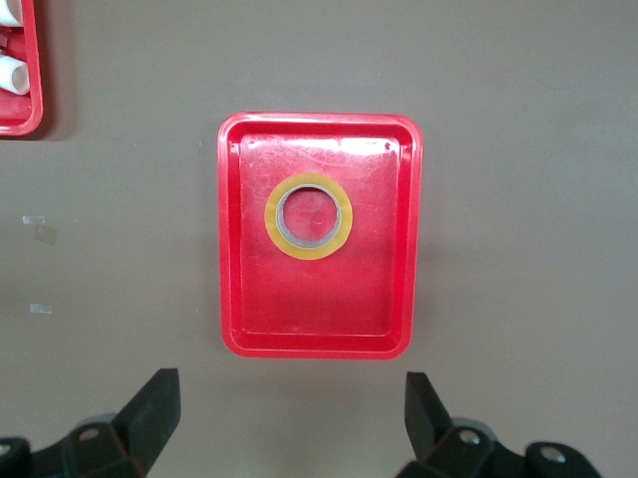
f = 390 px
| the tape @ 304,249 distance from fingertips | 33.3 centimetres |
